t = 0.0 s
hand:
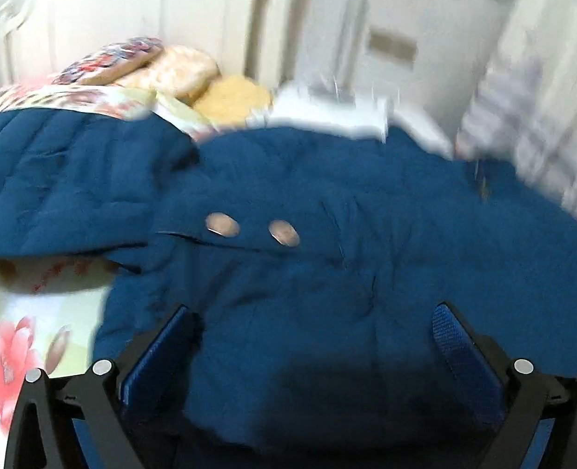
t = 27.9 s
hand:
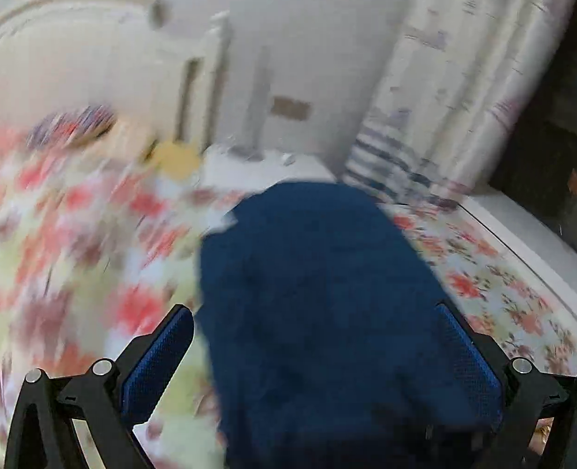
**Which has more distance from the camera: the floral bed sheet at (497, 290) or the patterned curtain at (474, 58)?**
The patterned curtain, I'd say.

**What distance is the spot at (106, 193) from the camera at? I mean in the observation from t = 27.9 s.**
14.8 inches, roughly.

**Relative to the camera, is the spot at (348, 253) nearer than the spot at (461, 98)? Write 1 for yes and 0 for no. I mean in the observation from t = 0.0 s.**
1

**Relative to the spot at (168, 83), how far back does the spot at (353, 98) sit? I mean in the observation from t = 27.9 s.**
Looks like 9.4 inches.

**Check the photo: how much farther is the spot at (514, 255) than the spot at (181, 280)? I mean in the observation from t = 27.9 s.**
Around 9.1 inches, I think.

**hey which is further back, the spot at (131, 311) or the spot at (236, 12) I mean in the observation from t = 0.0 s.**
The spot at (236, 12) is the more distant one.

